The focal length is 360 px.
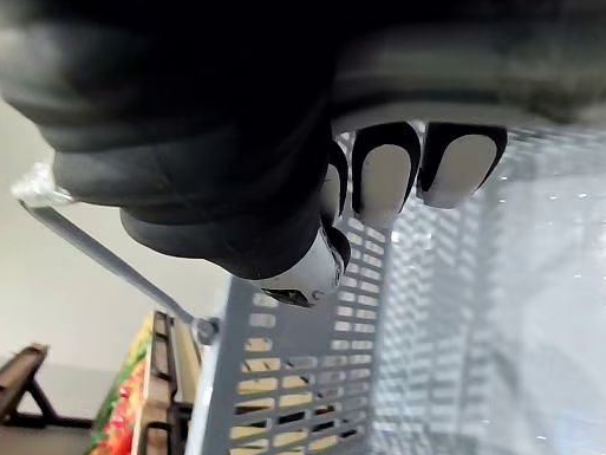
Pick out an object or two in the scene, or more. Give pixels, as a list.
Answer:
- mesh (422, 379)

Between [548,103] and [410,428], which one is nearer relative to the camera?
[548,103]

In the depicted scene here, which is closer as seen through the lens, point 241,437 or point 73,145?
point 73,145

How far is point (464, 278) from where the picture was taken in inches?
11.70

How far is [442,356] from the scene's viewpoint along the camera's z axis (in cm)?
29.1

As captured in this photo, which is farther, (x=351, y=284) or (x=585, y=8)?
(x=351, y=284)

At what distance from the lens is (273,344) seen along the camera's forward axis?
0.824ft

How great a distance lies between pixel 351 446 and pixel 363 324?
0.104 metres

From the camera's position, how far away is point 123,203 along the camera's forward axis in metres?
0.063

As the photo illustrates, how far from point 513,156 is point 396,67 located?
296 millimetres

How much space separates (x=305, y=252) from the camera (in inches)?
3.40

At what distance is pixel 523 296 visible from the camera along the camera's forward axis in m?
0.265

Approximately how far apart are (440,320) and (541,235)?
0.345 feet

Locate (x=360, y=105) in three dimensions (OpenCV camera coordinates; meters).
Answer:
(0.011, -0.024, 0.071)

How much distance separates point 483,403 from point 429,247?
5.42 inches

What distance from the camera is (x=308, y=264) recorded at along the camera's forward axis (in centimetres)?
9.2

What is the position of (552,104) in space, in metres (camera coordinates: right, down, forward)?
(0.045, -0.022, 0.063)

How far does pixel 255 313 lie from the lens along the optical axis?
0.242m
